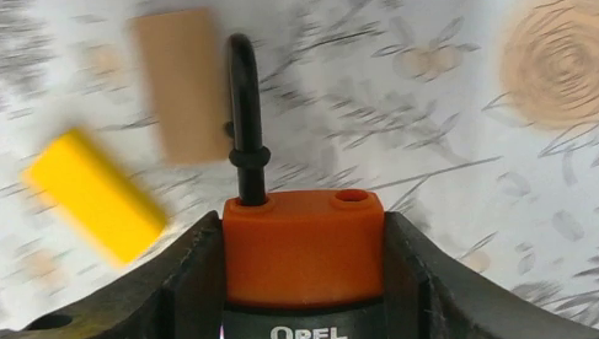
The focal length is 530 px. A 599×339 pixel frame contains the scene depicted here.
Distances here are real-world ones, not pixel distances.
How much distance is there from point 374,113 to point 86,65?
101 millimetres

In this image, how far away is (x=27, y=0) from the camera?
180 mm

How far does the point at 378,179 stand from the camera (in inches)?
7.29

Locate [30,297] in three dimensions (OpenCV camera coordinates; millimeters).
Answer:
(-115, 55, 229)

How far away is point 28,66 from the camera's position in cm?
18.9

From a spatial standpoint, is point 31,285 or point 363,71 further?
point 31,285

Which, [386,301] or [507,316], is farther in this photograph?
[386,301]

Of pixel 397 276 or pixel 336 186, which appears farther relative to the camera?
pixel 336 186

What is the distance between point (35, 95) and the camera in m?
0.193

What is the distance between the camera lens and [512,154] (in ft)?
0.574

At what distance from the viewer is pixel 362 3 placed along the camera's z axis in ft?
0.538

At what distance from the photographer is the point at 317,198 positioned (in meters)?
0.143

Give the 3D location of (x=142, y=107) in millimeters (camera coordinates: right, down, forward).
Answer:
(-55, -22, 188)

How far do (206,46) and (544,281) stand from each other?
14.4 centimetres

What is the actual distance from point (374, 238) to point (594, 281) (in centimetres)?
10.3

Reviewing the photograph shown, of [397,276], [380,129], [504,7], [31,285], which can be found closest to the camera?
[397,276]

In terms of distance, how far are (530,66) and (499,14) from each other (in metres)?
0.019

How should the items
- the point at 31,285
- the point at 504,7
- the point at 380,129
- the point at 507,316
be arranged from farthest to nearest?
the point at 31,285
the point at 380,129
the point at 504,7
the point at 507,316

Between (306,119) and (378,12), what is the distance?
0.042m

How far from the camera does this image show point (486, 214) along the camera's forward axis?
0.184 metres

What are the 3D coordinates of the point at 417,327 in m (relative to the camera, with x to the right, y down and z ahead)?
(0.021, 0.028, 0.096)

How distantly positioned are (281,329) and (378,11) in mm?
99

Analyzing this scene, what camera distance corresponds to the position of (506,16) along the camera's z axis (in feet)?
0.523
